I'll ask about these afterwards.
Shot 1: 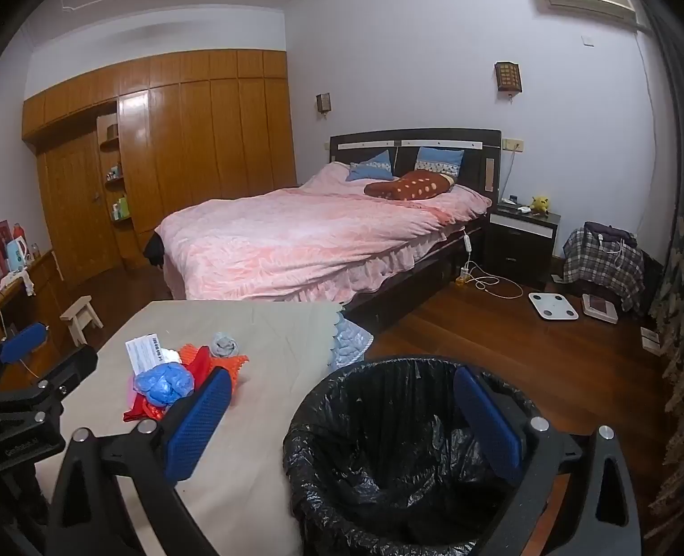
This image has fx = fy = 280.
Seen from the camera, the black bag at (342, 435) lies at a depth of 356 mm.
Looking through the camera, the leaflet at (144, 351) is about 351 mm away.
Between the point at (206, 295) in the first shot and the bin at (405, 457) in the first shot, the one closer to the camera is the bin at (405, 457) in the first shot.
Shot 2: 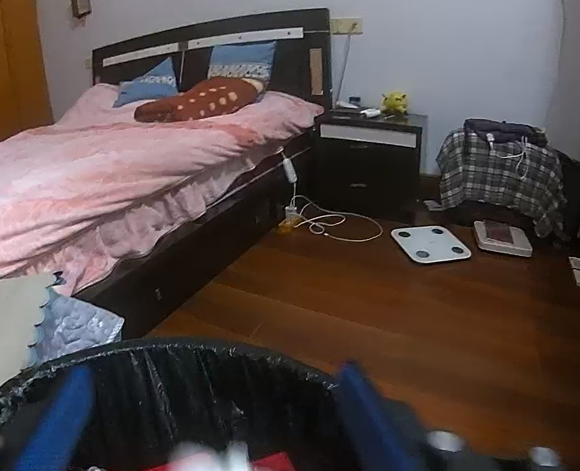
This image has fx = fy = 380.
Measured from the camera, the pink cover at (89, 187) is 880 mm away.
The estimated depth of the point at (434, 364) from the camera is 971 mm.
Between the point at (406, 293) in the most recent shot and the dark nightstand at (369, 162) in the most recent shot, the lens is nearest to the point at (406, 293) in the most recent shot.
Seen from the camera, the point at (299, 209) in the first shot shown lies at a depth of 1601 mm.
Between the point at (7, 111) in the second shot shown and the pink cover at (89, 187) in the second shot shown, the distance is 2938 mm.
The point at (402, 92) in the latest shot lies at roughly 1875 mm from the camera.
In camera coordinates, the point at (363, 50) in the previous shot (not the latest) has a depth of 2188 mm.
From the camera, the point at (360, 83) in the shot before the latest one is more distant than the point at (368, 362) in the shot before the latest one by 1994 mm.
